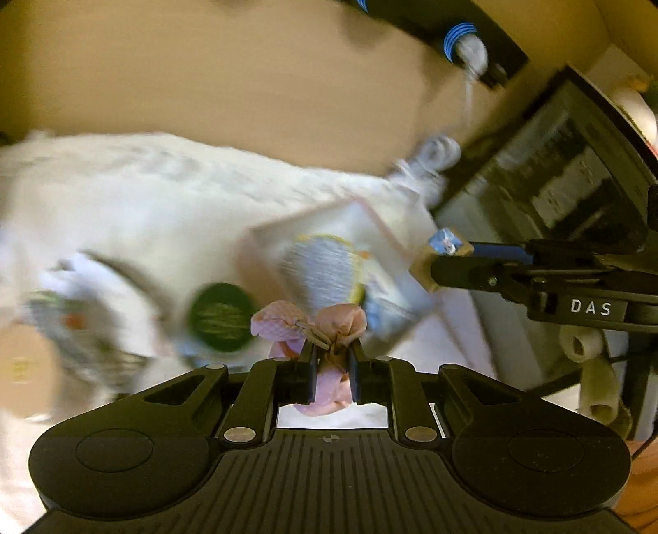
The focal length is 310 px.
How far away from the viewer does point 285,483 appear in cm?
4.8

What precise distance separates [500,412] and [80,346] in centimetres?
34.3

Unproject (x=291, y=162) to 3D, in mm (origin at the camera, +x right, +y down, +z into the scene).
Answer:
(-56, -158, 404)

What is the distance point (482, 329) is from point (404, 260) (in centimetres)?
19.0

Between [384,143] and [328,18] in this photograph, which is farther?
[384,143]

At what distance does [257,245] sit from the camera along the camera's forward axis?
367 millimetres

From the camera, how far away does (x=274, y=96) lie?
1.015ft

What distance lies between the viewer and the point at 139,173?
273 mm

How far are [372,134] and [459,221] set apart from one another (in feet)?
0.712

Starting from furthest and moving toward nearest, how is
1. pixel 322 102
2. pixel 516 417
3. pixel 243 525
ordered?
1. pixel 322 102
2. pixel 516 417
3. pixel 243 525

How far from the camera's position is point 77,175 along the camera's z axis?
23.4cm

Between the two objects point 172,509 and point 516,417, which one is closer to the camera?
point 172,509

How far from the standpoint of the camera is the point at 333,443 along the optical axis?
0.198 ft

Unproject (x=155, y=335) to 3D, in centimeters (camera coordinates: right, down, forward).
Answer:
(-18.3, 6.1, 27.7)

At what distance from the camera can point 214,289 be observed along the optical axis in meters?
0.251

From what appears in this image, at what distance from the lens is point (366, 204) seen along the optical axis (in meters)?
0.431

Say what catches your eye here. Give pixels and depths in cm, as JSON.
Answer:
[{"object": "white cloth", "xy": [164, 197], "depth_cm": 29.6}, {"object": "shallow pale tray", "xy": [378, 224], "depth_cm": 43.1}, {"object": "tan wooden panel", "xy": [246, 82], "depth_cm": 28.3}]

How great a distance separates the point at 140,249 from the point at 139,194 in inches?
2.43
